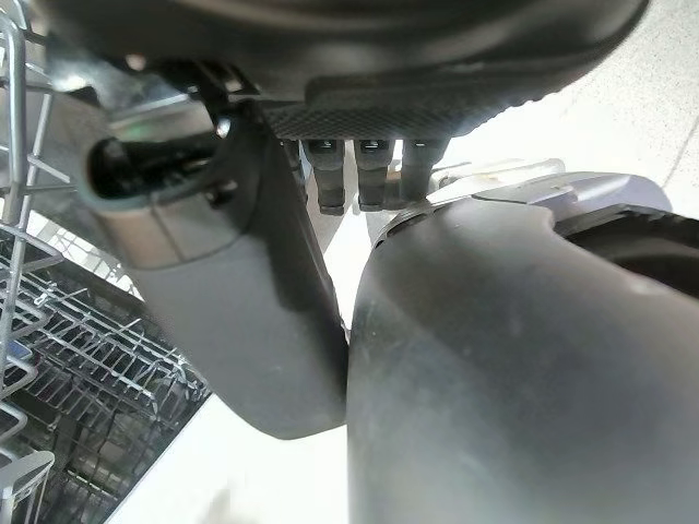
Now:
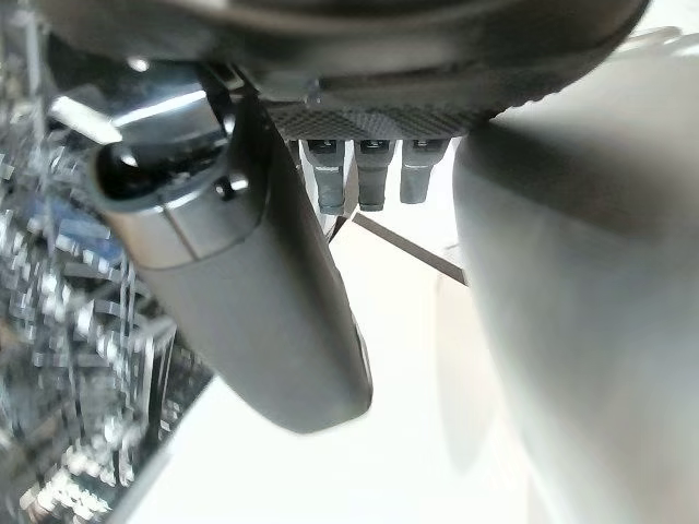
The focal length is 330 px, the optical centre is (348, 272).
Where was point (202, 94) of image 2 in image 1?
moved
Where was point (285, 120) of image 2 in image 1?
on the gripper
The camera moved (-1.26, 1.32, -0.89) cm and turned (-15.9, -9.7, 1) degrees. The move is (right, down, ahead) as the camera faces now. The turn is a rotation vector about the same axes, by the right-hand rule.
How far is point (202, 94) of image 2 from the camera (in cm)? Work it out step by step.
Same point in image 1: it moved, so can't triangulate
Depth ≈ 4.6 cm
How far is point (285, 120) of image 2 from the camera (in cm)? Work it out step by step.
Same point in image 1: it moves with the camera, so can't triangulate
Depth ≈ 7.4 cm
